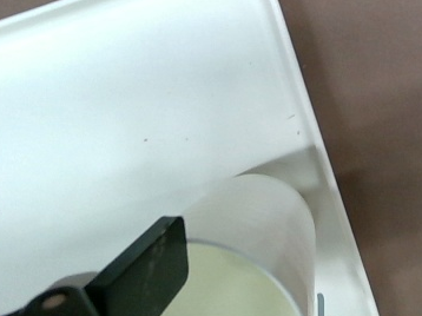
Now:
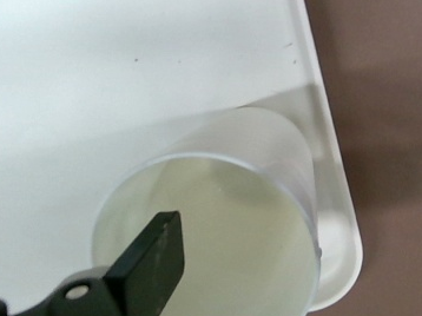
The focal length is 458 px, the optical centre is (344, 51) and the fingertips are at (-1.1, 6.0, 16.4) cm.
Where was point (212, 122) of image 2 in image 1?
[215, 191]
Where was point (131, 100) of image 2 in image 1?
[142, 177]
